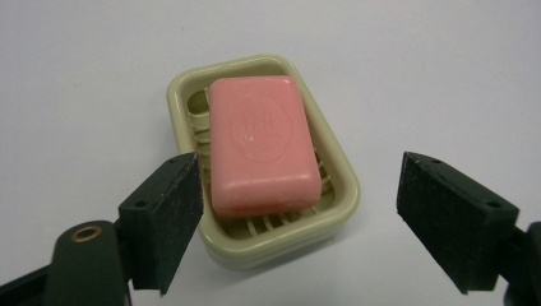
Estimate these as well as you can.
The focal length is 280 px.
Input: From where the camera is, is the soap dish near (x=345, y=191) the more distant one compared to point (x=107, y=65)?
Output: no
Input: Find the real distance, not the image one, between the soap dish near (x=345, y=191) and point (x=539, y=158).
Output: approximately 0.160 m
Input: Is point (x=101, y=87) nearer the camera than point (x=211, y=129), or is it the reverse?
Output: point (x=211, y=129)
Input: Is it the case that point (x=516, y=274) is closer to the camera than point (x=209, y=272)?
Output: yes
